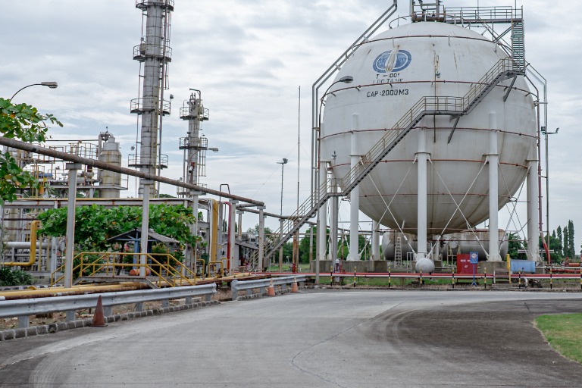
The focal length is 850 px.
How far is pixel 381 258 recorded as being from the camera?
151ft

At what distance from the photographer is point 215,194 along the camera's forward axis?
26105 millimetres

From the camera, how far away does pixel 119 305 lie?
19.8 meters

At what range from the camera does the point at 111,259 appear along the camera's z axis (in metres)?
29.2

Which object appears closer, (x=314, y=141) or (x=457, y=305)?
(x=457, y=305)

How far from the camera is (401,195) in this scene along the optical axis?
40.1 metres

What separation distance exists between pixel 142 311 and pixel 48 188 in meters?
29.8

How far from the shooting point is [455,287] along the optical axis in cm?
3644

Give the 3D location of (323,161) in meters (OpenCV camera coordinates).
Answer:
(1.63, -1.65, 42.35)

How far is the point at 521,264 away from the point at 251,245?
18.5 metres

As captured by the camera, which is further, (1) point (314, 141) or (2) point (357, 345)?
(1) point (314, 141)

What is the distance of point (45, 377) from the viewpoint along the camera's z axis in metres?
10.3

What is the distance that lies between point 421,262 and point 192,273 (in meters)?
13.5

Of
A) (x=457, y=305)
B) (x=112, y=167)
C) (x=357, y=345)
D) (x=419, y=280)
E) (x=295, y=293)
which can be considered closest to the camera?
(x=357, y=345)

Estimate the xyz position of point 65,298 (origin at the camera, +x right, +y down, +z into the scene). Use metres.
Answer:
(-3.98, 1.84, 16.03)

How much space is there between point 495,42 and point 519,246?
1873 cm

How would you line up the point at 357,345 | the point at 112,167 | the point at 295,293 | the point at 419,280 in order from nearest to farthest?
the point at 357,345
the point at 112,167
the point at 295,293
the point at 419,280

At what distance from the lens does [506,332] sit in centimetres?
1586

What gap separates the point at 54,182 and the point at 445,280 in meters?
27.2

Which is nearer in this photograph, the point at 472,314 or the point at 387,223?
the point at 472,314

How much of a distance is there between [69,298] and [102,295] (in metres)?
1.43

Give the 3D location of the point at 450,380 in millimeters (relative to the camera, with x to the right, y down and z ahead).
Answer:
(1836, 2134, 9787)

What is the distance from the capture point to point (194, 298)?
80.1 feet
